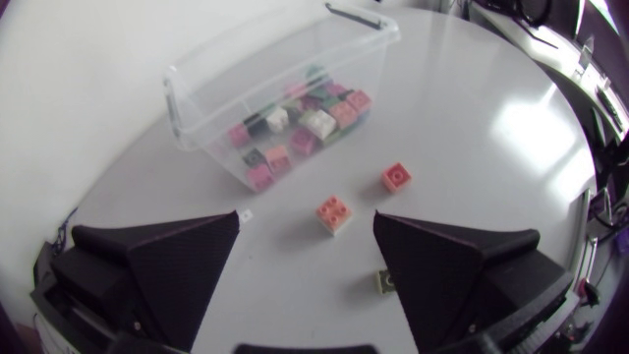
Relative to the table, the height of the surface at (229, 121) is 16.7 centimetres.
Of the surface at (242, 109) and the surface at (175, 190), the surface at (242, 109) is higher.
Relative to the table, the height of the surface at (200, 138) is 16.8 centimetres.
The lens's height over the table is 28.9 centimetres.
